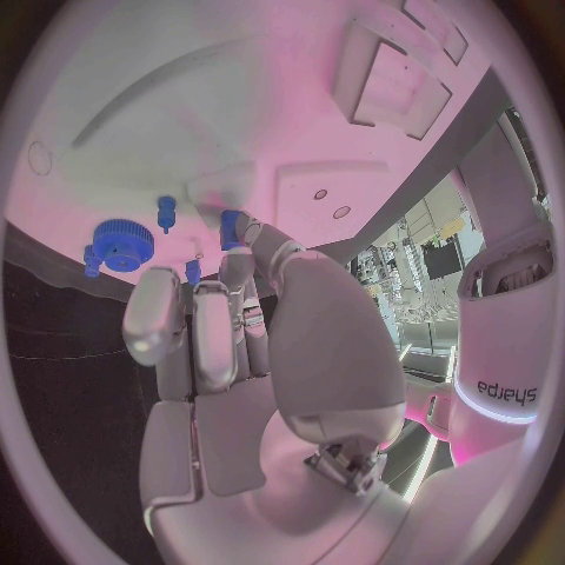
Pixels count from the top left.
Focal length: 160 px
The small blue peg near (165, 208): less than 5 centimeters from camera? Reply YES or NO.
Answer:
NO
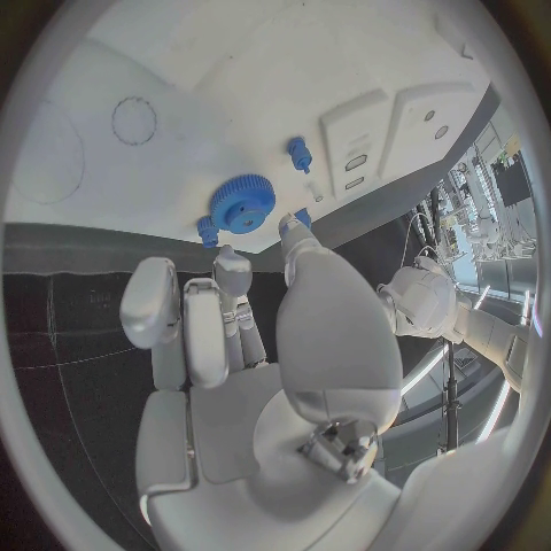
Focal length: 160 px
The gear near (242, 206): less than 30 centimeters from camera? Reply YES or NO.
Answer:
YES
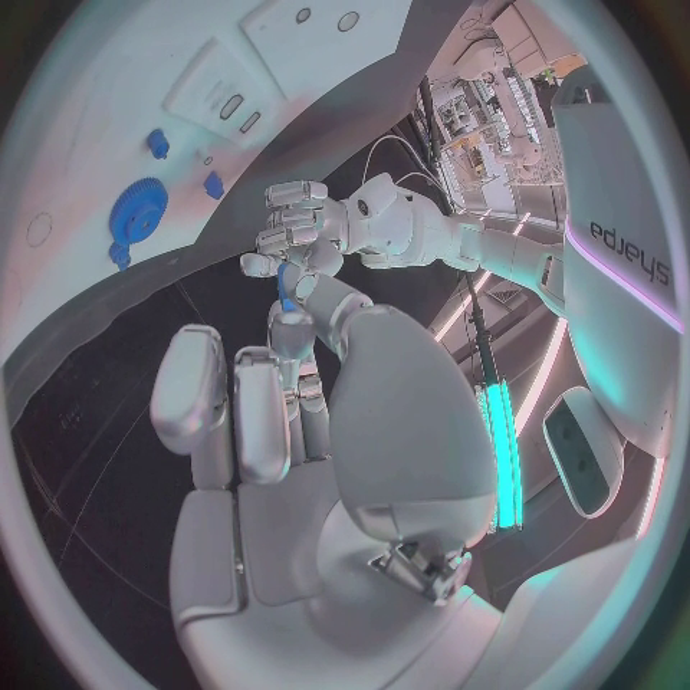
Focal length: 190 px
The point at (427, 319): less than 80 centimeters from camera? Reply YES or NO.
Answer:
NO
